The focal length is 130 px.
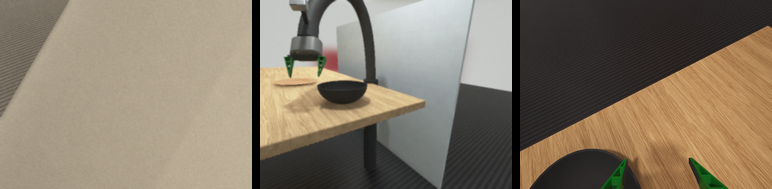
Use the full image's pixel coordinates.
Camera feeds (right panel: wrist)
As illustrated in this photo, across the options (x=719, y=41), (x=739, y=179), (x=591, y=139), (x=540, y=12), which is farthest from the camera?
(x=540, y=12)

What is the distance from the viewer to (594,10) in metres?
1.65

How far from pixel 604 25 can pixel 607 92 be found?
88.3 cm

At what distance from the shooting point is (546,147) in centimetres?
27.5

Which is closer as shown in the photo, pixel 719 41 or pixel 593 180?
pixel 593 180

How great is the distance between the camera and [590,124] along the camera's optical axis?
0.960ft

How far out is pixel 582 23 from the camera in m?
1.53

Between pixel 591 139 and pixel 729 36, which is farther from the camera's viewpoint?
pixel 729 36

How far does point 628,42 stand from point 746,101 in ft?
4.01

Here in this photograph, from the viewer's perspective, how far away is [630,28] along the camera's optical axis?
1.43m

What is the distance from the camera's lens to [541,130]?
942mm

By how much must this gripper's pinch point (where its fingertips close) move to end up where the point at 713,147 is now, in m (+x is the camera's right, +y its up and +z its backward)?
(0.113, -0.019, -0.094)

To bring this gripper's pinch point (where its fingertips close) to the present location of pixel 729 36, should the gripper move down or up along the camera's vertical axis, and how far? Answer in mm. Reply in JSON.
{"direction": "up", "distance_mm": 635}

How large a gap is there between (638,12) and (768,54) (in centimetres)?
152.9

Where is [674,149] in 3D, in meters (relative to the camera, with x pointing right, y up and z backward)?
(0.054, -0.106, -0.256)

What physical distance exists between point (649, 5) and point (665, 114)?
1.75m

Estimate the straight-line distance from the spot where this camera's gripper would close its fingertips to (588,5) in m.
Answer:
2.12

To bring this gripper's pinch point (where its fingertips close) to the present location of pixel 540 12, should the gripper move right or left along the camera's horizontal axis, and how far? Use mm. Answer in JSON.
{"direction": "left", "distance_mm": 1354}

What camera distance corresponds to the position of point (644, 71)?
113.2 centimetres

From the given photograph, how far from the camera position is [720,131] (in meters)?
0.27

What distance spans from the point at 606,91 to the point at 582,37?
0.77 m

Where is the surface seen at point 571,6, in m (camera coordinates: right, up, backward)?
(-0.956, 1.127, -1.728)

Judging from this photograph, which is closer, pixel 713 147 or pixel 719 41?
pixel 713 147

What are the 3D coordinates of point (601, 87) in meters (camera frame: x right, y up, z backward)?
(-0.357, 0.055, -1.084)

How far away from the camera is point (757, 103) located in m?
0.29

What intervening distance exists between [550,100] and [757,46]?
1276 millimetres

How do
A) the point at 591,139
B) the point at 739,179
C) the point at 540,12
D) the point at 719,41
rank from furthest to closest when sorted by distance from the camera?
the point at 540,12
the point at 719,41
the point at 591,139
the point at 739,179
